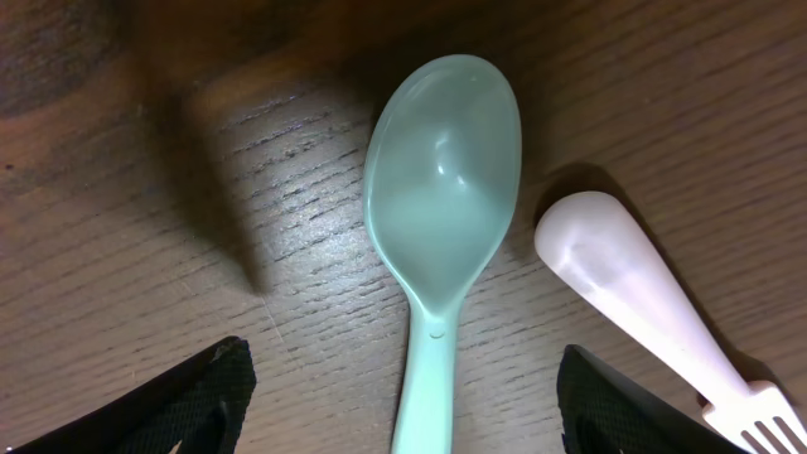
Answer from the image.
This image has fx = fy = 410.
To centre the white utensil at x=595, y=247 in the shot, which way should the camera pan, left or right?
right

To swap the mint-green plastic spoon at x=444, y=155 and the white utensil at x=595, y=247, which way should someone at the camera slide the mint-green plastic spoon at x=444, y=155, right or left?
right

